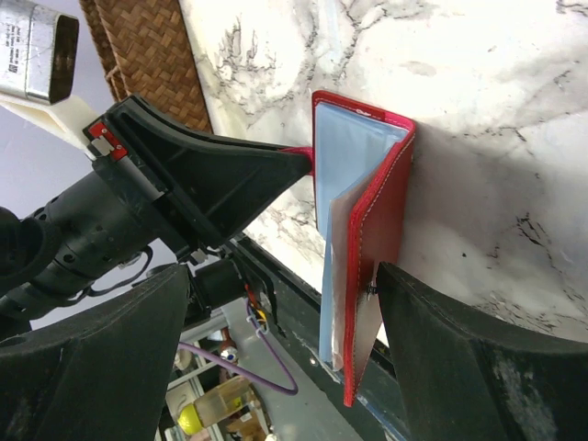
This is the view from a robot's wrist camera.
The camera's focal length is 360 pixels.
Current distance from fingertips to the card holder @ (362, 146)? The card holder @ (362, 146) is 7.9 centimetres away.
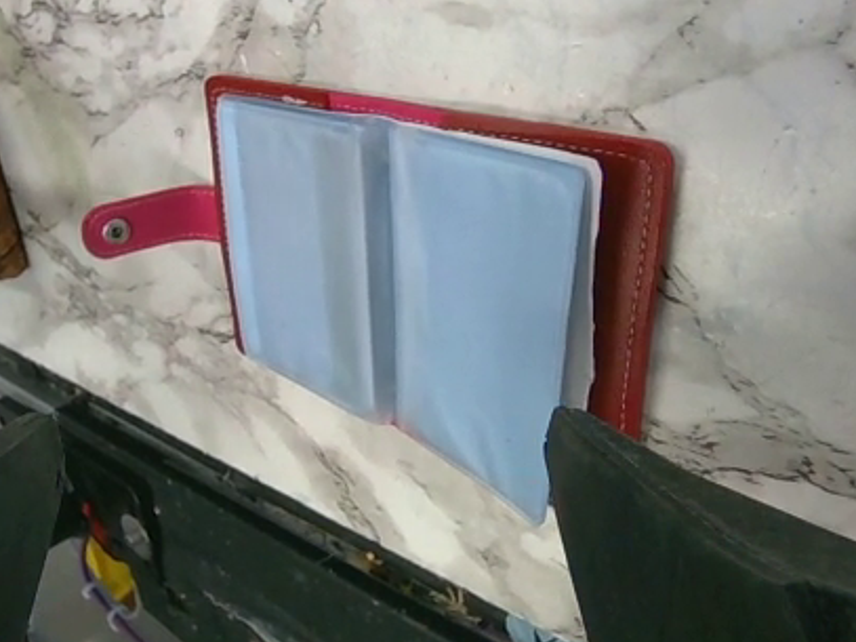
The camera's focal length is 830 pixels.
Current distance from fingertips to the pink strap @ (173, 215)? The pink strap @ (173, 215) is 16.9 centimetres away.
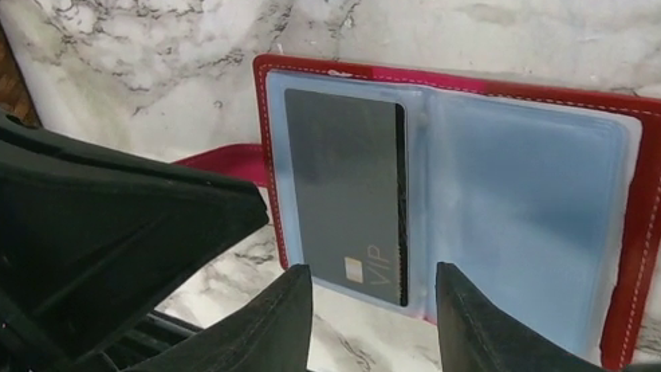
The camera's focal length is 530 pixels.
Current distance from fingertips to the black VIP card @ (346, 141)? The black VIP card @ (346, 141) is 6.6 centimetres away.
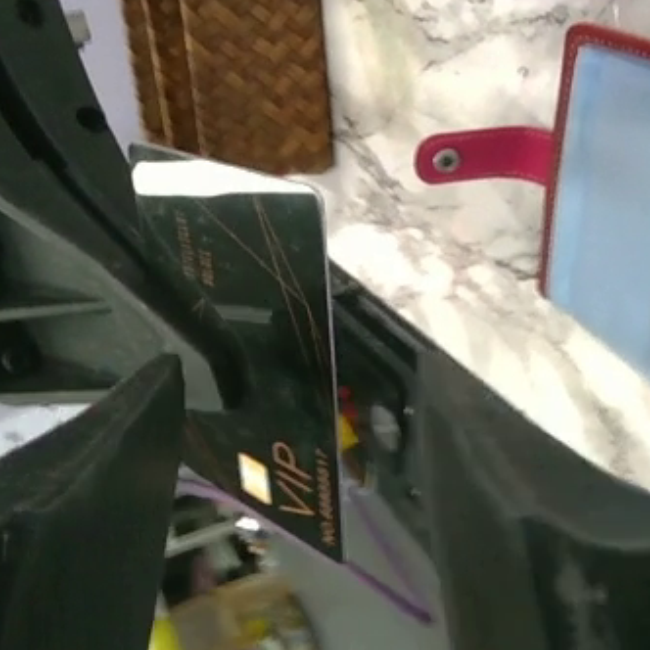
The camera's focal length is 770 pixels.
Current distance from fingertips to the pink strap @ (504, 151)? The pink strap @ (504, 151) is 16.4 centimetres away.
